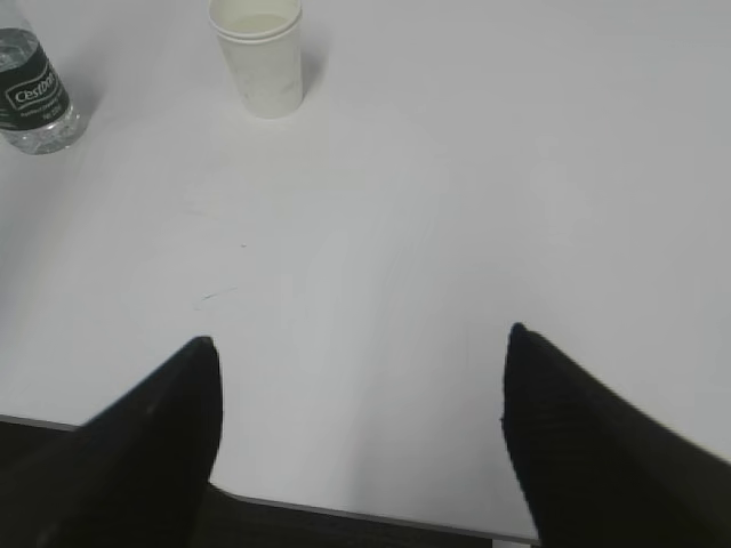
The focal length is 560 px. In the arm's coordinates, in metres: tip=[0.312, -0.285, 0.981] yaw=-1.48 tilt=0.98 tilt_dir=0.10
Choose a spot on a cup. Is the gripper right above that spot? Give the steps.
Cup: pixel (260, 51)
Going straight down, the gripper lands at: (360, 512)
Gap right in the picture ≈ -0.071 m
Gap up in the picture ≈ 0.309 m
Picture right, in the arm's axes = (cos(yaw), sin(yaw)) = (cos(-1.48), sin(-1.48)) = (0.091, -0.996)
Picture up, in the arm's axes = (-sin(yaw), cos(yaw)) = (0.996, 0.091)
Move = gap right × picture right + gap up × picture up = -0.071 × (0.091, -0.996) + 0.309 × (0.996, 0.091) = (0.301, 0.099) m
Target = tip + move = (0.312, -0.285) + (0.301, 0.099) = (0.613, -0.186) m
Distance to move = √(0.301² + 0.099²) = 0.317 m
Lined up (within 0.02 m)? 0.317 ≥ 0.02, so no
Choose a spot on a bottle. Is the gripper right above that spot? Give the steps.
Bottle: pixel (34, 96)
Going straight down, the gripper lands at: (360, 512)
Gap right in the picture ≈ -0.233 m
Gap up in the picture ≈ 0.274 m
Picture right, in the arm's axes = (cos(yaw), sin(yaw)) = (cos(-1.48), sin(-1.48)) = (0.091, -0.996)
Picture up, in the arm's axes = (-sin(yaw), cos(yaw)) = (0.996, 0.091)
Move = gap right × picture right + gap up × picture up = -0.233 × (0.091, -0.996) + 0.274 × (0.996, 0.091) = (0.252, 0.257) m
Target = tip + move = (0.312, -0.285) + (0.252, 0.257) = (0.564, -0.028) m
Distance to move = √(0.252² + 0.257²) = 0.360 m
Lined up (within 0.02 m)? 0.360 ≥ 0.02, so no
